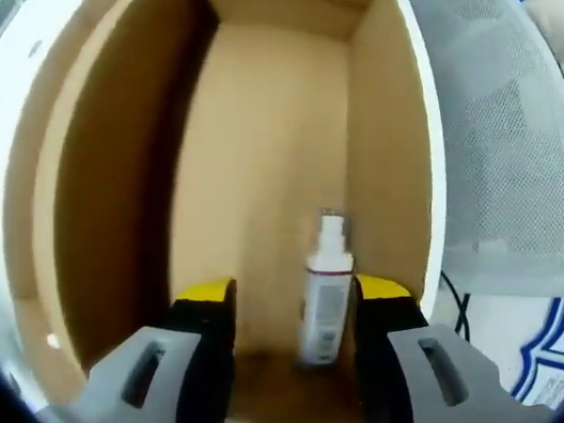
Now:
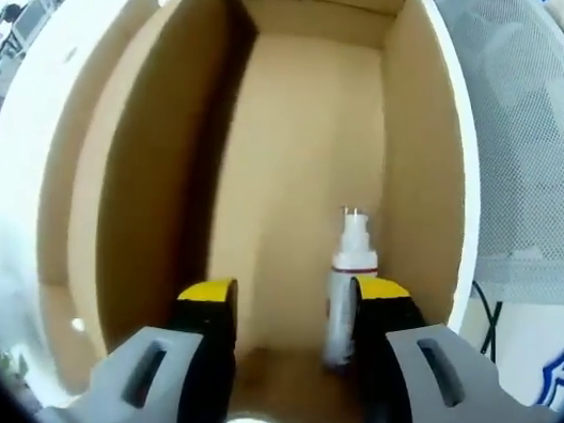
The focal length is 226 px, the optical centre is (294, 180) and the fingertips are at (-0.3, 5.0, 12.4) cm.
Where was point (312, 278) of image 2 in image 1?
[280, 280]
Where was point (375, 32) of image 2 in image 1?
[343, 24]
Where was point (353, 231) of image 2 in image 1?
[329, 233]
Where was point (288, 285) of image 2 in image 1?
[257, 287]
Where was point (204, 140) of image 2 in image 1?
[162, 134]
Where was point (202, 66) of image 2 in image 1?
[160, 58]
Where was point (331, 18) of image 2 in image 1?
[298, 8]
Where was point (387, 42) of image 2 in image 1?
[355, 34]
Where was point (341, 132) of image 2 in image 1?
[303, 127]
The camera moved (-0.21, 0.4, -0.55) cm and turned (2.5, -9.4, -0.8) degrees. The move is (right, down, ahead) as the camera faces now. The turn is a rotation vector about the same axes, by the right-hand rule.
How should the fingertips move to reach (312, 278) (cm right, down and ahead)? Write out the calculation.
Same point in image 1: (280, 280)
Lens distortion: too large to triangulate
Estimated depth ~ 14.9 cm
Right of the camera ~ 1.3 cm
Down from the camera ~ 7.0 cm
Offset = (right, down, depth) - fingertips = (1.3, 7.0, 14.9) - (-0.3, 5.0, 12.4) = (1.6, 2.0, 2.5) cm
Would closing now pinch that exact spot? no
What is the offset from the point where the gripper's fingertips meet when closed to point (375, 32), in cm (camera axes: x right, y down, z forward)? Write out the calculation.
Same point in image 1: (343, 24)
Lens distortion: too large to triangulate
Estimated depth ~ 16.8 cm
Right of the camera ~ 7.5 cm
Down from the camera ~ -13.7 cm
Offset = (right, down, depth) - fingertips = (7.5, -13.7, 16.8) - (-0.3, 5.0, 12.4) = (7.8, -18.7, 4.4) cm
Would closing now pinch that exact spot? no
